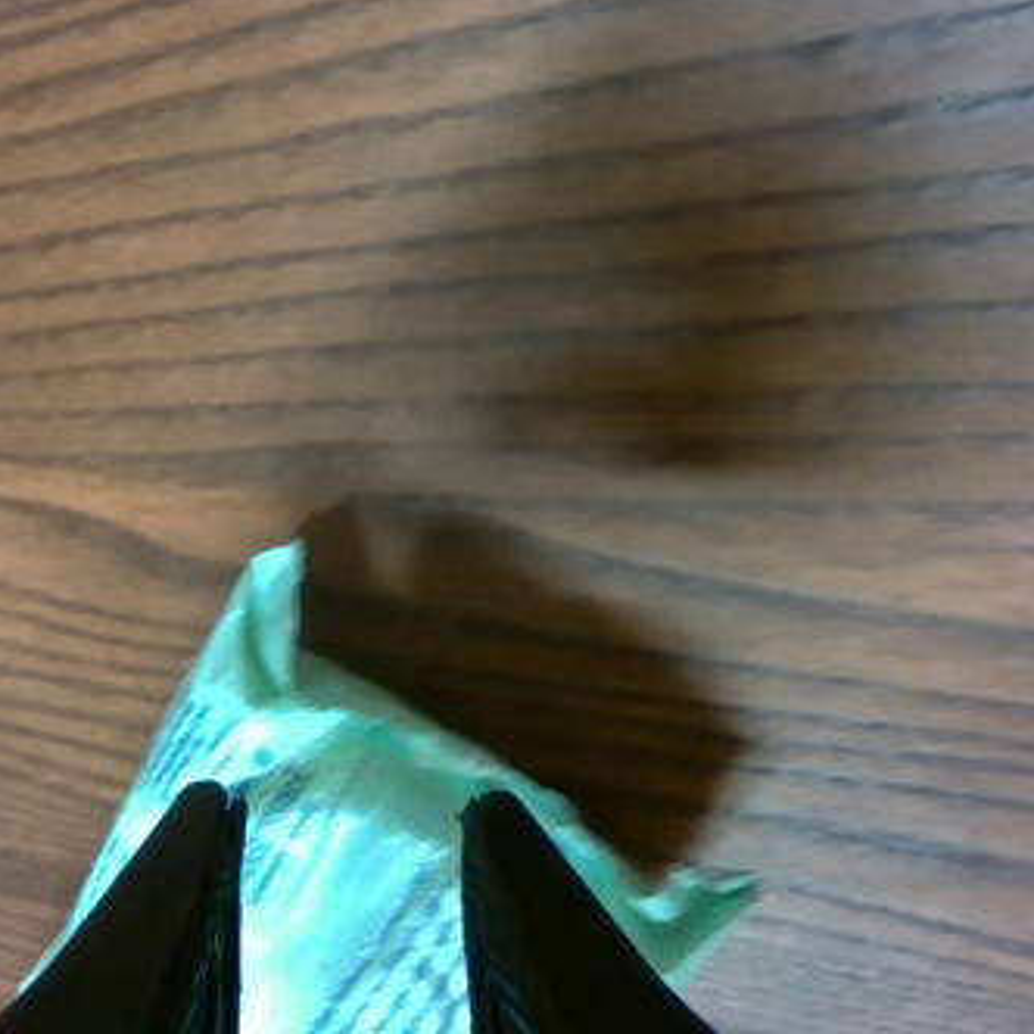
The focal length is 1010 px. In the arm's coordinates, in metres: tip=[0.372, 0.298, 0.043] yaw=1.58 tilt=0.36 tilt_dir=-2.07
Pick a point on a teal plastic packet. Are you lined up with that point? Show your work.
Teal plastic packet: pixel (344, 767)
Where the gripper would land: (491, 637)
Error right in the image ≈ -0.011 m
Error up in the image ≈ -0.007 m
Image right, in the arm's axes = (cos(yaw), sin(yaw)) = (cos(1.58), sin(1.58)) = (-0.009, 1.000)
Image up, in the arm's axes = (-sin(yaw), cos(yaw)) = (-1.000, -0.009)
Move = error right × image right + error up × image up = -0.011 × (-0.009, 1.000) + (-0.007) × (-1.000, -0.009) = (0.007, -0.011) m
Target = tip + move = (0.372, 0.298) + (0.007, -0.011) = (0.379, 0.287) m
Length of the move = √(0.007² + (-0.011)²) = 0.013 m
Lined up (within 0.02 m)? 0.013 < 0.02, so yes
